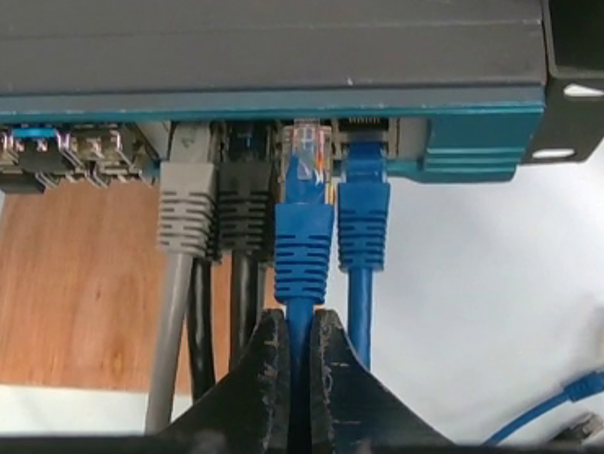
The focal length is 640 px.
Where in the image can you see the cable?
(301, 312)

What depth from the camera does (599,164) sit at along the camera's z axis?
448 mm

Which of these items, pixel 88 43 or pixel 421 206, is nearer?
pixel 88 43

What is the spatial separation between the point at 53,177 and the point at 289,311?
8.3 centimetres

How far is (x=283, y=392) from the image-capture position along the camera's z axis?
0.095 m

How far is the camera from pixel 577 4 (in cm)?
15.6

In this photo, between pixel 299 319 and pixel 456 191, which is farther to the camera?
pixel 456 191

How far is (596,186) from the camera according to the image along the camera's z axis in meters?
0.442

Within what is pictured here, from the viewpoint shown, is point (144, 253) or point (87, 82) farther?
point (144, 253)

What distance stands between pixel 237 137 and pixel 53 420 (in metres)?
0.359

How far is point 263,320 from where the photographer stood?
0.134 m

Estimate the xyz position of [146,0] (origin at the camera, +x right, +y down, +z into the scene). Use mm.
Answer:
(-38, -55, 157)

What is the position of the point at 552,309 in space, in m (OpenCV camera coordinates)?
(0.166, 0.055, 0.417)

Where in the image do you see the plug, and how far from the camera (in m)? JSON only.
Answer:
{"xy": [301, 216], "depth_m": 0.139}

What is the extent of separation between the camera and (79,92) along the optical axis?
152 millimetres

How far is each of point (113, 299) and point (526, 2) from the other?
0.376m

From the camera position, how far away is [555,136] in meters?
0.157

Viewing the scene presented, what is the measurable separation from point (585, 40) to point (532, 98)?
0.105 ft

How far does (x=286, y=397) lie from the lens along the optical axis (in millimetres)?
91
